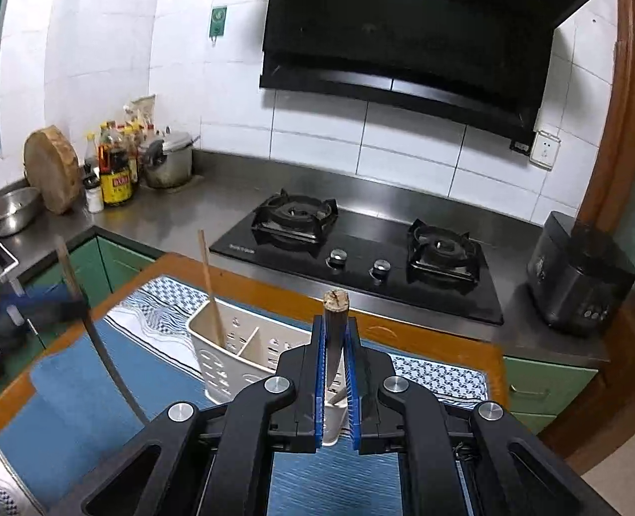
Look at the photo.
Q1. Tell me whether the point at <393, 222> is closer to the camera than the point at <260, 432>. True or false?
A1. False

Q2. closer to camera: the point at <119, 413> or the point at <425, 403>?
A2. point at <425, 403>

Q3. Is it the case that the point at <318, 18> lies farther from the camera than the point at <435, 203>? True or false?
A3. False

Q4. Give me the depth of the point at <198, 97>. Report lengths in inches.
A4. 41

